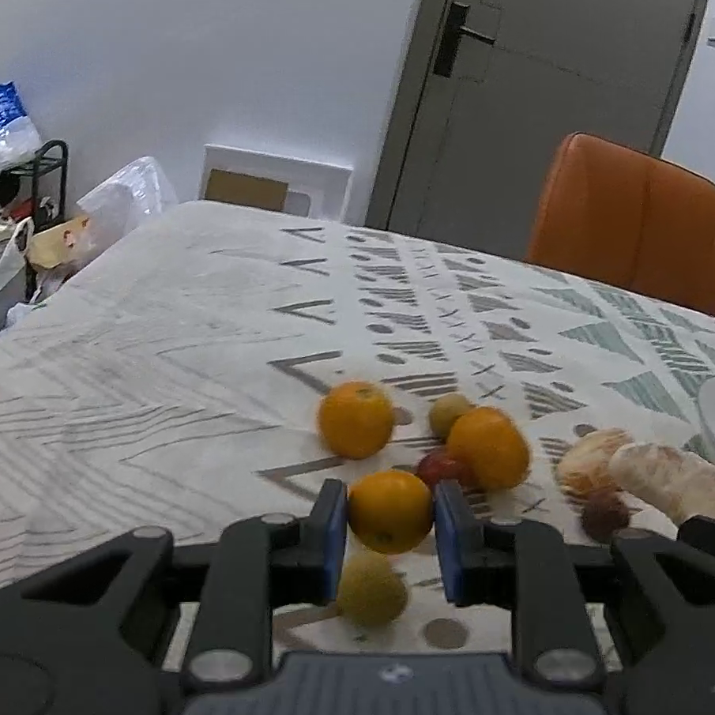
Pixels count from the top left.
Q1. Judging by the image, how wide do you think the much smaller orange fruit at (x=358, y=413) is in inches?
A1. 1.4 in

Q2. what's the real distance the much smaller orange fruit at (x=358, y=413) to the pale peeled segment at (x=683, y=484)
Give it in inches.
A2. 5.9 in

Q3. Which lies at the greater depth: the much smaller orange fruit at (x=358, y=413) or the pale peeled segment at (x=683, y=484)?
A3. The much smaller orange fruit

